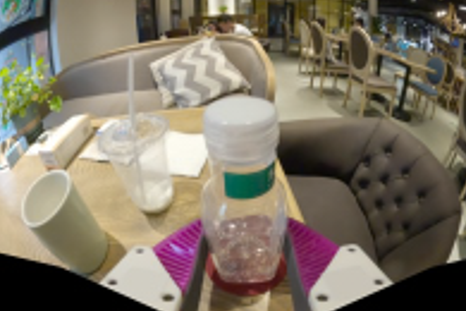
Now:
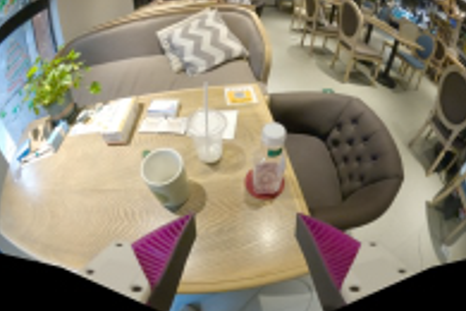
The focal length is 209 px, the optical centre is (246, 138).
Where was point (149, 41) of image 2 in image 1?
[142, 75]
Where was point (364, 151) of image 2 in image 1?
[406, 188]
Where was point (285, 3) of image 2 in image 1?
[292, 48]
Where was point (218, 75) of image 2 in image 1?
hidden
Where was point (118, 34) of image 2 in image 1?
[111, 65]
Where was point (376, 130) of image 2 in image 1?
[418, 156]
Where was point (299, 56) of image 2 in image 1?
[309, 98]
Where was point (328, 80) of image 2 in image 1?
hidden
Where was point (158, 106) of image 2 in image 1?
[110, 127]
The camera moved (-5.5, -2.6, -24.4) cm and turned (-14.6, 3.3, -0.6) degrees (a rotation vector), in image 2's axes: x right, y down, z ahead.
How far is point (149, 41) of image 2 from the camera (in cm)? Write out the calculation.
Match in image 1: (142, 75)
Lens distortion: too large to triangulate
Depth by eye ~ 131.4 cm
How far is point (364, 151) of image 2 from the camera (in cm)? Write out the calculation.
Match in image 1: (406, 188)
Lens distortion: too large to triangulate
Depth by eye ~ 69.7 cm
